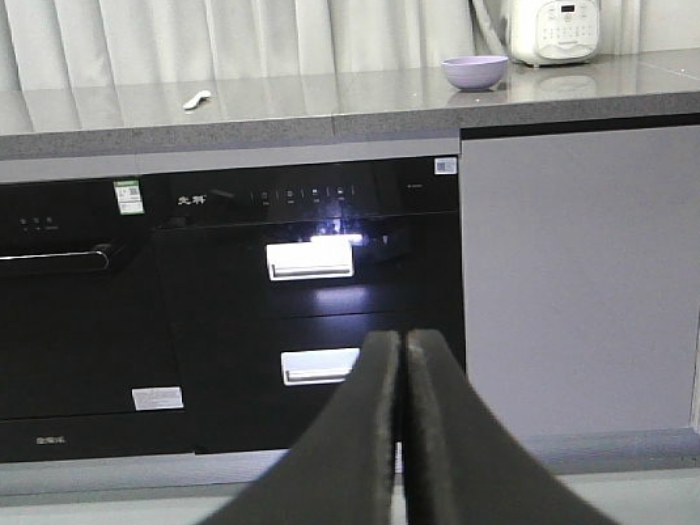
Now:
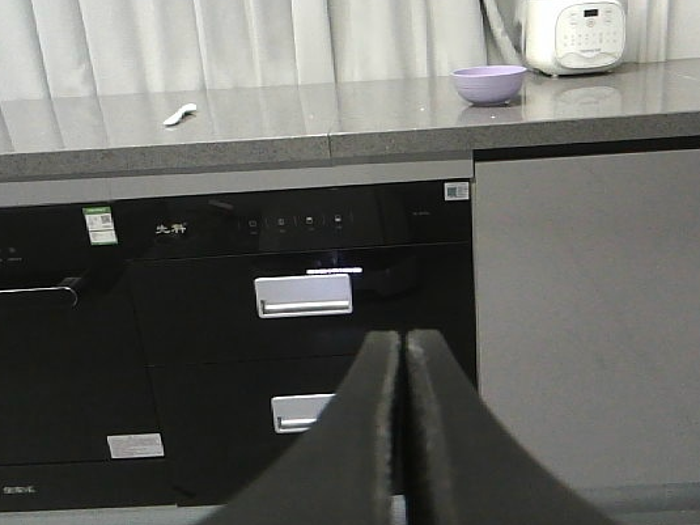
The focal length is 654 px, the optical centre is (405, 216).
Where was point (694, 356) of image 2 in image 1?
[657, 314]
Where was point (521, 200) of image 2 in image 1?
[502, 174]
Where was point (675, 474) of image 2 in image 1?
[643, 422]
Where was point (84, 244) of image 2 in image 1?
[114, 214]
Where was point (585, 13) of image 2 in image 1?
[562, 9]
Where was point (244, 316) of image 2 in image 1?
[256, 279]
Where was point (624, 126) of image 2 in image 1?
[592, 107]
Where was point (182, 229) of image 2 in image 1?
[202, 200]
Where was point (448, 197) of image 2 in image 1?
[437, 171]
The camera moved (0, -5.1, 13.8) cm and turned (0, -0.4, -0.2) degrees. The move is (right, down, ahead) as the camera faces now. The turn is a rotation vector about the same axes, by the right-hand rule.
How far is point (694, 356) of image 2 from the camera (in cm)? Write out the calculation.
In image 1: (657, 314)
Lens distortion: small
Without the rotation = (657, 314) rotated by (0, 0.4, 0.2) degrees = (662, 315)
Parallax in y = 315 - 356 = -41 px
Pixels from centre = 315 - 216 = 99 px
Depth = (focal length * move down - pixels from centre * move ahead) / parallax = (654 * (-5.1) - 99 * 13.8) / (-41) = (-3335.4 - 1366.2) / (-41) = -4701.6 / (-41) = 114.7 cm
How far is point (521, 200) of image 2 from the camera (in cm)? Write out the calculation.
In image 1: (502, 174)
Lens distortion: small
Without the rotation = (502, 174) rotated by (0, 0.4, 0.2) degrees = (507, 174)
Parallax in y = 174 - 200 = -26 px
Pixels from centre = 174 - 216 = -42 px
Depth = (focal length * move down - pixels from centre * move ahead) / parallax = (654 * (-5.1) - (-42) * 13.8) / (-26) = (-3335.4 - (-579.6)) / (-26) = -2755.8 / (-26) = 106.0 cm
